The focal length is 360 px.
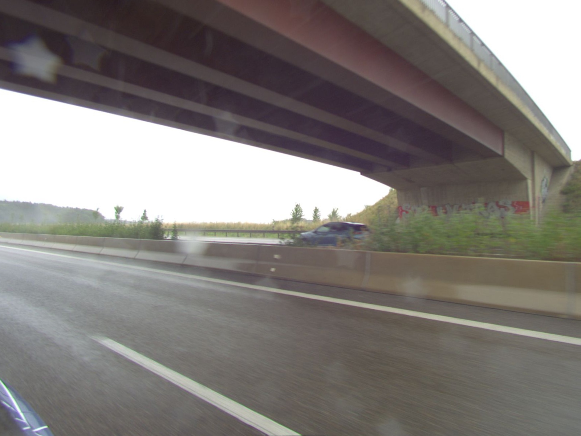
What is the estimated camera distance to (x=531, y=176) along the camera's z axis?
25825 mm

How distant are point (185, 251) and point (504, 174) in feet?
72.6

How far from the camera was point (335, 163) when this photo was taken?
2403cm

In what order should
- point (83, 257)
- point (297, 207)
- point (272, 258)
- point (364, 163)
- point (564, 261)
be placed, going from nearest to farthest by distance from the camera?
point (564, 261) → point (272, 258) → point (83, 257) → point (364, 163) → point (297, 207)

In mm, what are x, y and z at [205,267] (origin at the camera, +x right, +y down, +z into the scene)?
(-2643, 1515, 11365)

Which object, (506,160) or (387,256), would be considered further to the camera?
(506,160)

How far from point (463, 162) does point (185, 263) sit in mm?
18468

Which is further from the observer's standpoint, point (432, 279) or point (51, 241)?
point (51, 241)

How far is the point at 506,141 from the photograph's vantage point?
70.2ft

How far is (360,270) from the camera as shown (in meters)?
7.85

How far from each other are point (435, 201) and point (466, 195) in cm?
240

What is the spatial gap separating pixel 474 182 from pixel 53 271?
26.6 metres

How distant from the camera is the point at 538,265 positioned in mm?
5722

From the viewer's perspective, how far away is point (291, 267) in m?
9.08

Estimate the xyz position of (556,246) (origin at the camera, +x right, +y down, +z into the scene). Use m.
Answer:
(4.61, 0.47, 6.19)

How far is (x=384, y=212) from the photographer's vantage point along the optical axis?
36827 mm

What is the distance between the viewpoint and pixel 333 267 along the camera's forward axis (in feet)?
27.3

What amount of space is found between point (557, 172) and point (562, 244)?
1219 inches

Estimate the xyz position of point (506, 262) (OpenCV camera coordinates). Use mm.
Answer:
(3637, 727, 6021)

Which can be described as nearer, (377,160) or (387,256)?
(387,256)

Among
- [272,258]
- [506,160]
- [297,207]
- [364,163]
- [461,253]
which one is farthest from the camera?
[297,207]

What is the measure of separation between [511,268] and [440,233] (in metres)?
1.80

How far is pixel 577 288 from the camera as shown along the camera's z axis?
5355 millimetres
